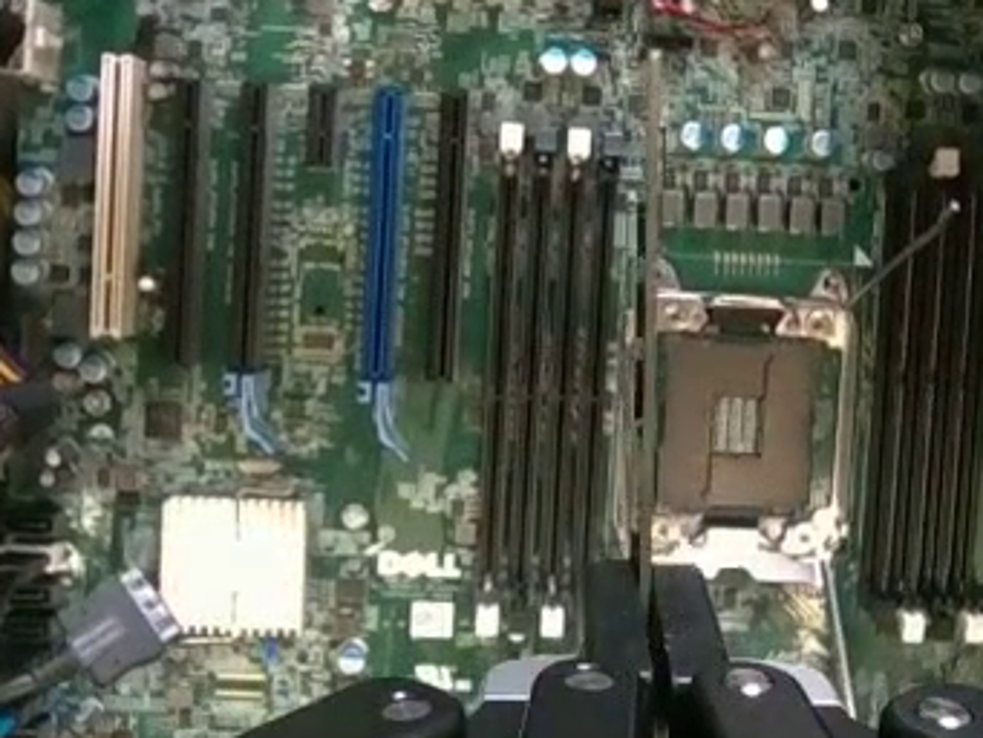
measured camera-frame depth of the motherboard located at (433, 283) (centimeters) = 36
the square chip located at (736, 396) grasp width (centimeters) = 5
